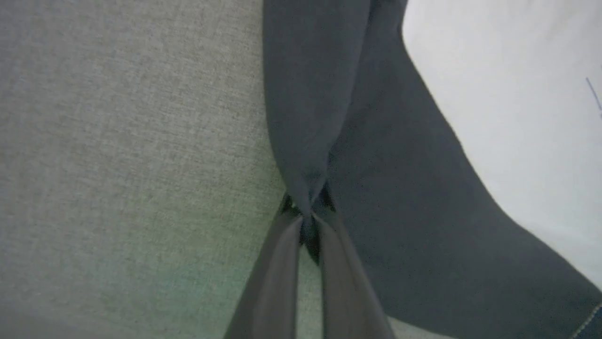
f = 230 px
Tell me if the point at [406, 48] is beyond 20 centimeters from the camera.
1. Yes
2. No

2

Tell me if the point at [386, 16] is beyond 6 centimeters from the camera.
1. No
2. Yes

2

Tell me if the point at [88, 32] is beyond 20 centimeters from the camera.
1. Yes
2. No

2

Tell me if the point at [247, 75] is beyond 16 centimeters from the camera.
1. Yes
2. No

2

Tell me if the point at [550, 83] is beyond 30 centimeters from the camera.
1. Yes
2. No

2

